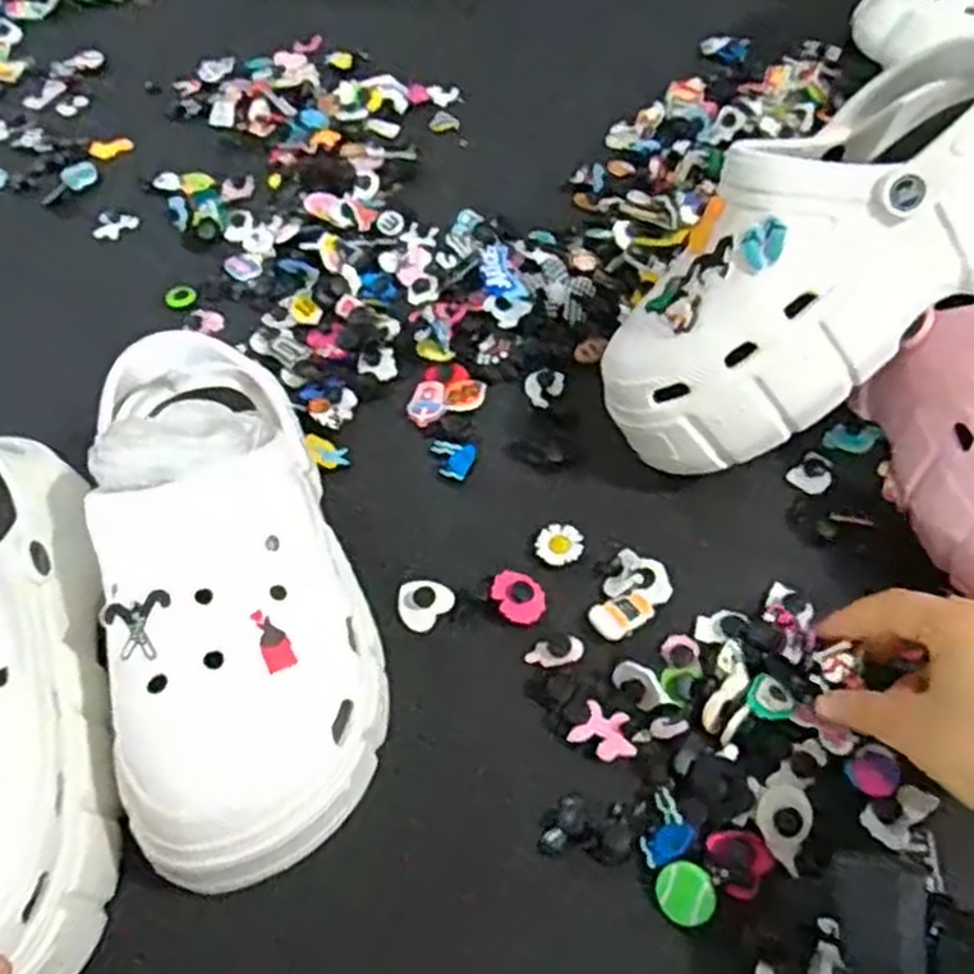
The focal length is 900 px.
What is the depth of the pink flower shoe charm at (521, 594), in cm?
44.8
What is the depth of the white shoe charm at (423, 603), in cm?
45.4
